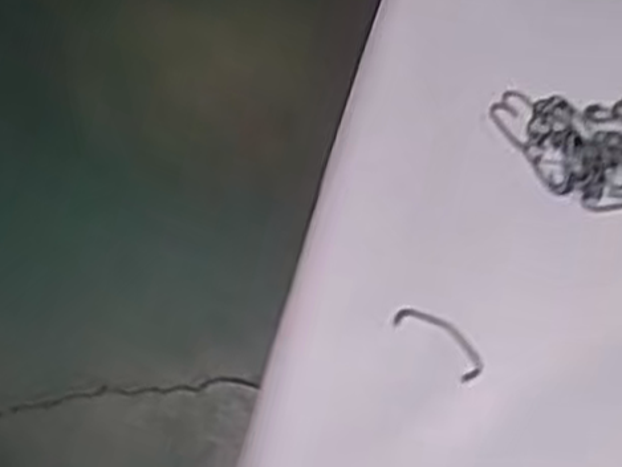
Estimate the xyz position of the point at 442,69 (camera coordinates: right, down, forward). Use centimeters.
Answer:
(6.6, -8.3, 53.9)

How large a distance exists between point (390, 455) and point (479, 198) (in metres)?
0.143

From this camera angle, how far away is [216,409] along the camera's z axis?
131.2 centimetres

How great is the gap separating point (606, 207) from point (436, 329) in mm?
108

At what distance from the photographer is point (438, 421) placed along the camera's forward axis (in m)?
0.411

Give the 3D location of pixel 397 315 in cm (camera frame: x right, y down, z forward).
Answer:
(3.6, 3.4, 44.2)

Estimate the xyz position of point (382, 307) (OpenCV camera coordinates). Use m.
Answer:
(0.030, 0.031, 0.442)

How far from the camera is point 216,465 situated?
4.202ft

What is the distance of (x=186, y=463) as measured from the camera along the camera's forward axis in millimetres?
1282

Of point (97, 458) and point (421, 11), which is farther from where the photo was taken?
point (97, 458)

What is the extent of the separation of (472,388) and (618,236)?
108mm

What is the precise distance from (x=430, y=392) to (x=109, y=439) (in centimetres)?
96.5

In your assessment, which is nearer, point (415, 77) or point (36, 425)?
point (415, 77)

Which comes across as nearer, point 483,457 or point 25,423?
point 483,457

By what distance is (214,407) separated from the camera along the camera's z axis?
4.309ft

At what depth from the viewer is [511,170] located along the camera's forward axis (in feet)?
1.656

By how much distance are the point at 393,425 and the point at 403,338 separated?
0.044 m

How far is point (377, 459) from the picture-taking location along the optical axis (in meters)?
0.396

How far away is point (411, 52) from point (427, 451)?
0.234 meters

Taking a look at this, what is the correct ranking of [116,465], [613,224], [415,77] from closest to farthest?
[613,224] → [415,77] → [116,465]

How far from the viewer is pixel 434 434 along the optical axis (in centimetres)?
40.7

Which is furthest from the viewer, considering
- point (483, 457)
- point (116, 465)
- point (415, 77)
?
point (116, 465)

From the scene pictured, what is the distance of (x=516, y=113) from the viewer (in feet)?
1.724
